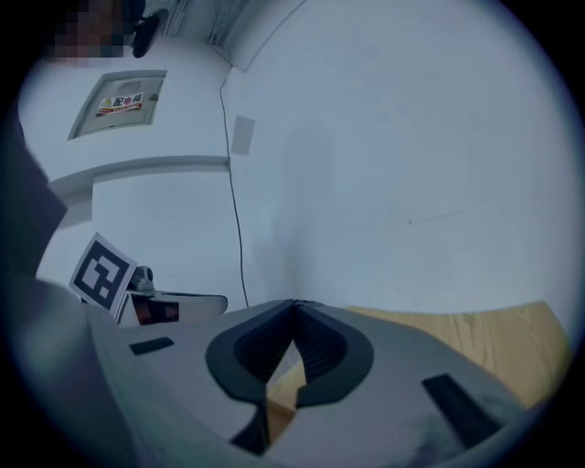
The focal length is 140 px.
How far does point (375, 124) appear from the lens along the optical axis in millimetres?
257

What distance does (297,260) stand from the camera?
1.780 feet

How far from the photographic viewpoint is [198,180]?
0.555 m

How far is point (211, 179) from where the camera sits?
597 mm

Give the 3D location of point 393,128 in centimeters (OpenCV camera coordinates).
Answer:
(23.1, -24.0, 23.1)

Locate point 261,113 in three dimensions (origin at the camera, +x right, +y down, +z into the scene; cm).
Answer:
(-15.1, -57.0, 53.3)

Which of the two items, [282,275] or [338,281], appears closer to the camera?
[338,281]

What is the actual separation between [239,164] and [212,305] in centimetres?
70.5

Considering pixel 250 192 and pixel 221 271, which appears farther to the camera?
pixel 250 192

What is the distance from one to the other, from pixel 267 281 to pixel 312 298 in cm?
31.8

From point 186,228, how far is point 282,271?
47.1 cm

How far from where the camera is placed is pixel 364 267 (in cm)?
35.6

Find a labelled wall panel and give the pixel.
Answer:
(126, 103)

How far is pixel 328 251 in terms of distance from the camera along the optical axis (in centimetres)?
43.5

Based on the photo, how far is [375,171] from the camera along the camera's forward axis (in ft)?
0.956

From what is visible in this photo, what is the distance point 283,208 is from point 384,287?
17.26 inches

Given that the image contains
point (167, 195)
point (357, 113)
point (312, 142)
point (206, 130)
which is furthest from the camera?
point (206, 130)

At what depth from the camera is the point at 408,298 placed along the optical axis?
273 mm
